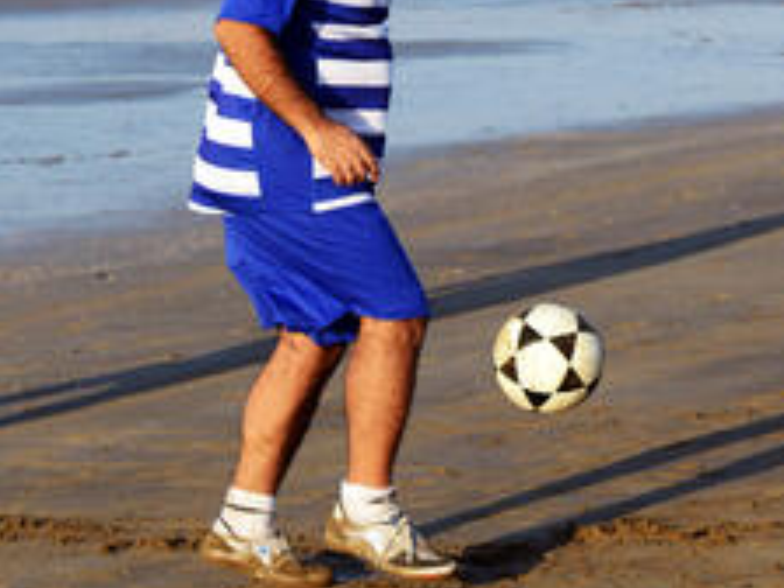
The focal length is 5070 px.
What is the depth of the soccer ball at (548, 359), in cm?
1391.4
